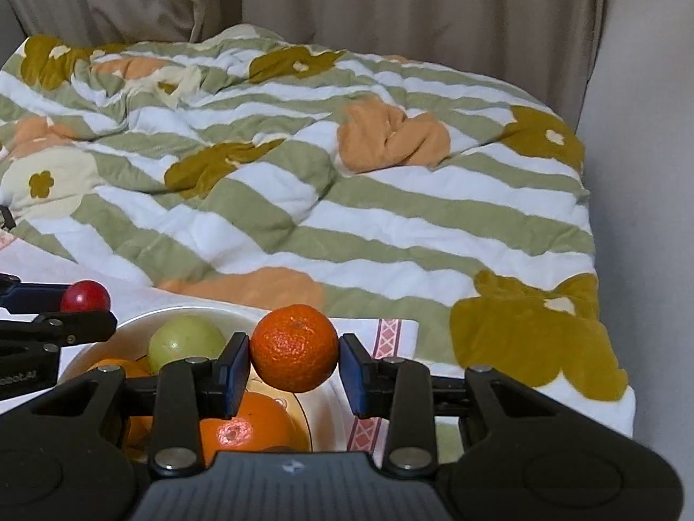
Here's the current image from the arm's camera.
Input: Compared with the tangerine near [293, 342], does the red cherry-like fruit near [85, 296] need the focus ring turned more toward minimum focus?
Output: no
Input: With one ping from a sonar on the camera, would it pick up the echo off the tangerine near [293, 342] after the one off the red cherry-like fruit near [85, 296]?
Output: no
Input: With a horizontal ruler's zero at the left edge of the photo, which has the larger reading, the tangerine near [293, 342] or the red cherry-like fruit near [85, 296]?
Output: the tangerine
Input: To have a horizontal scan of the image reach the red cherry-like fruit near [85, 296] before the tangerine near [293, 342], should it begin at the right or left edge?
Output: left
